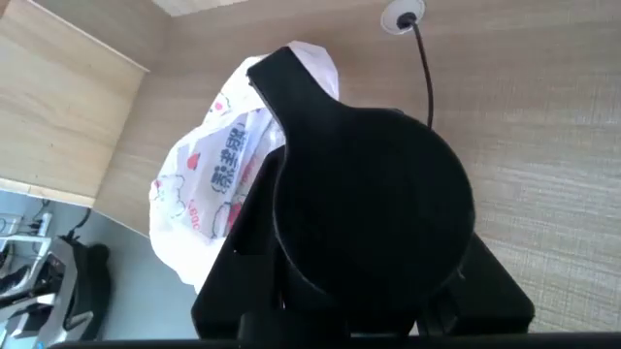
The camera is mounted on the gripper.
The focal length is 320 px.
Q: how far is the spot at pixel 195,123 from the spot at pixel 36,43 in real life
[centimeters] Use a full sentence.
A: Going straight from the spot at pixel 36,43 to the spot at pixel 195,123 covers 32.0 cm.
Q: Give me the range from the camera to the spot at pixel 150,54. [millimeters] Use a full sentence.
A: The spot at pixel 150,54 lies at roughly 723 mm from the camera.
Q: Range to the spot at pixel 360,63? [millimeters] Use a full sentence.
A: The spot at pixel 360,63 has a depth from the camera of 438 mm.
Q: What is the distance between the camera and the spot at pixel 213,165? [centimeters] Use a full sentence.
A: The distance from the camera to the spot at pixel 213,165 is 49.9 cm.
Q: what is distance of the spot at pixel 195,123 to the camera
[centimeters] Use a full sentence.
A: The spot at pixel 195,123 is at a depth of 59.1 cm.
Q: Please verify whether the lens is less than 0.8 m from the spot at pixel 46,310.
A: No.
